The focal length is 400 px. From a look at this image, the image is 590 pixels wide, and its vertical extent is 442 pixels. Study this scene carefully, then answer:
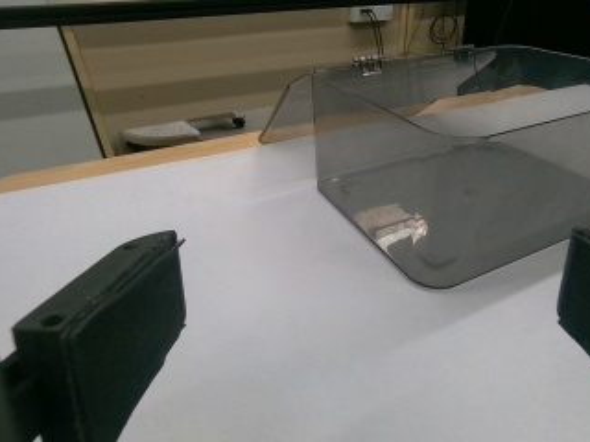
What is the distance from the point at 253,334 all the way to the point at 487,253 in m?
0.144

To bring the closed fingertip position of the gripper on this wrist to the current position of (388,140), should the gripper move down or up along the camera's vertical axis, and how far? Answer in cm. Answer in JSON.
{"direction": "up", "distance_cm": 5.3}

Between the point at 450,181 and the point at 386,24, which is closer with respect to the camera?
the point at 450,181

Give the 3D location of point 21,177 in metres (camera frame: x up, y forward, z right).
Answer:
(0.046, 0.448, -0.289)

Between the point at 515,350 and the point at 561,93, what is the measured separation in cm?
26.6

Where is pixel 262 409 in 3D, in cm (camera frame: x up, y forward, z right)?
(-8.5, 18.0, -1.4)

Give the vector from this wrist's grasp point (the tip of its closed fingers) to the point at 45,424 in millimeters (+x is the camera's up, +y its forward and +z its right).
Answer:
(-22, -52, -55)

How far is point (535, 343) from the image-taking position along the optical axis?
7.79 inches

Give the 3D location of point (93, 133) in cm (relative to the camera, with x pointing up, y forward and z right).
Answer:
(27.3, 129.5, -62.4)

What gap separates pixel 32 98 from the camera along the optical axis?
1.183 m

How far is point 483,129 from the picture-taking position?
1.371 ft

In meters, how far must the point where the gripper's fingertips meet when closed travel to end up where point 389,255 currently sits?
0.155

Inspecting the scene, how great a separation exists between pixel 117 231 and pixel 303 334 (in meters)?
0.174

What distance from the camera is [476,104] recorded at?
39.3 cm

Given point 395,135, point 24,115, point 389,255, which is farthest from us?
point 24,115

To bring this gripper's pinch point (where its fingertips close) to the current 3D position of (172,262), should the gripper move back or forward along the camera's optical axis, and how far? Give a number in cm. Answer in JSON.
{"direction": "back", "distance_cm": 2.7}

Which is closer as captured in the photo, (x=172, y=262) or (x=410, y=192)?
(x=172, y=262)

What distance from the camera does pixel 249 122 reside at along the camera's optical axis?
1796 mm

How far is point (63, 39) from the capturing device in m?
1.160

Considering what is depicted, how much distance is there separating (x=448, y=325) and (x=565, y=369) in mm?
58

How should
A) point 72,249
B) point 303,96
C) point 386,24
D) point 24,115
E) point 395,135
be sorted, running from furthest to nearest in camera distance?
1. point 386,24
2. point 24,115
3. point 303,96
4. point 72,249
5. point 395,135

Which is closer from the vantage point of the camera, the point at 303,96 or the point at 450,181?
the point at 450,181

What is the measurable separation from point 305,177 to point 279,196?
0.039 meters

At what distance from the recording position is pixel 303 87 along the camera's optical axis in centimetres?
33.6

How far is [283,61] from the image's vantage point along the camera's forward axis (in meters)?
1.447

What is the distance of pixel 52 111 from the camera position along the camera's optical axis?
3.998 feet

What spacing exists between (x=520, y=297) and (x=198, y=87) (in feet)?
4.396
